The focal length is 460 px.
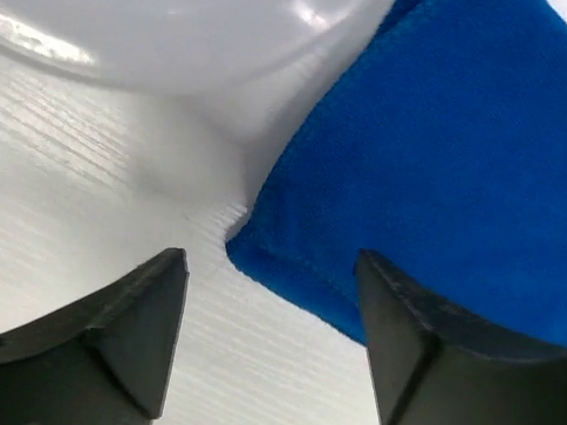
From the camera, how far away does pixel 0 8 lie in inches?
5.49

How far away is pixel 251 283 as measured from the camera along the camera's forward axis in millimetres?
192

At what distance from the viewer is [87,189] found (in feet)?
0.543

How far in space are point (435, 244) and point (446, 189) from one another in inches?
0.99

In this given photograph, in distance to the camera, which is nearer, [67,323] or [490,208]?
[67,323]

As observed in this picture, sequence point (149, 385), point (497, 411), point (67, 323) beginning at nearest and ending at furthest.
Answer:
1. point (497, 411)
2. point (67, 323)
3. point (149, 385)

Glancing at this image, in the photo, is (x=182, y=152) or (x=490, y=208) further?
(x=490, y=208)

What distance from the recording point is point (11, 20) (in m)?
0.141

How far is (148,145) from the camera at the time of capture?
0.535ft

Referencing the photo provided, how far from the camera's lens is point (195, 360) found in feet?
0.661

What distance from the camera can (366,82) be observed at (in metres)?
0.162

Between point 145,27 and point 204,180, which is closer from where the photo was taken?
point 145,27

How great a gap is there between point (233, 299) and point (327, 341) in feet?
0.163

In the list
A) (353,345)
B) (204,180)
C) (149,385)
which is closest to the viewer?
(149,385)

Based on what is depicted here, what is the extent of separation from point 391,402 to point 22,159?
141mm

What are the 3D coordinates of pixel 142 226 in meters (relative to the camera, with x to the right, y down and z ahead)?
(-0.053, 0.005, 0.174)

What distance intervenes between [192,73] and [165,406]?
0.148 metres

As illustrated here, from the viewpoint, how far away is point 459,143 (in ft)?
0.582

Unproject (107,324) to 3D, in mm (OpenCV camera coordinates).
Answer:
(-34, 22, 89)

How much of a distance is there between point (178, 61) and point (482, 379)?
0.135 metres

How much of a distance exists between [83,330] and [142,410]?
0.038 m

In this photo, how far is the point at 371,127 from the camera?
169 millimetres

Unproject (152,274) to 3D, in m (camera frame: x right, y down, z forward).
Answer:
(-0.034, 0.016, 0.120)
